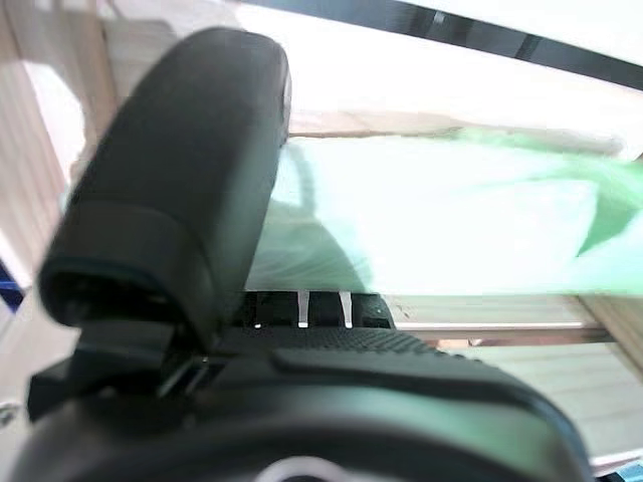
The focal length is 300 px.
Which sits closer to the camera, the point at 460,249 or the point at 189,179, in this frame? -> The point at 189,179.
please estimate depth for the point at 432,104
Use cm. -> 14.1 cm.
the depth at the point at 423,88, in cm? -> 13.4 cm.
